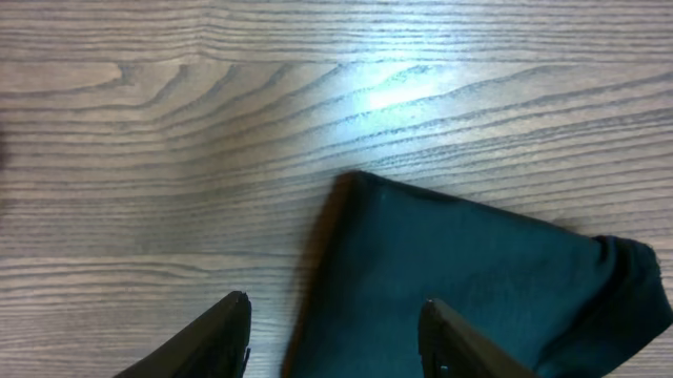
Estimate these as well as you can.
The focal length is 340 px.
Question for the scene: gripper goes 30cm ahead in its facing direction — is the black fabric @ (557, 290) still beyond it? (Y/N)
Answer:
N
What lateral correction lines the TCP up with the black fabric @ (557, 290)?
Answer:
Right: 16.1cm
